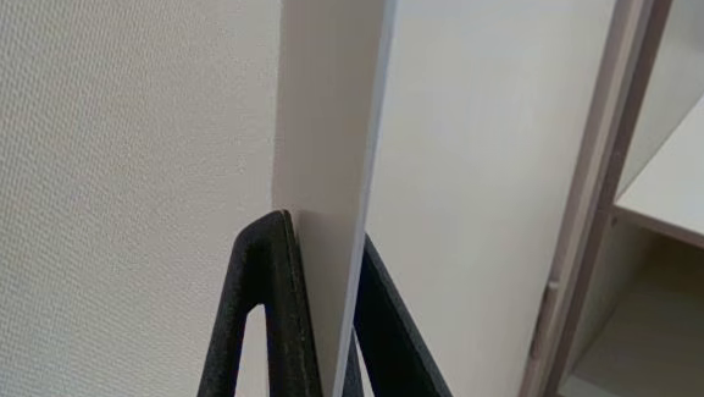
distance from camera to point column 666, row 391: 1.19 m
point column 659, row 61 depth from viewpoint: 0.92 m
point column 655, row 279 distance from lens: 1.37 m
proximity winner point column 212, row 59 vs point column 660, row 125: point column 212, row 59
camera range to point column 622, row 329: 1.29 m
point column 442, row 101 camera distance: 0.51 m
straight-line distance point column 660, row 125 to point column 442, row 101: 0.63 m
distance from point column 655, row 279 to point column 212, row 59: 1.23 m
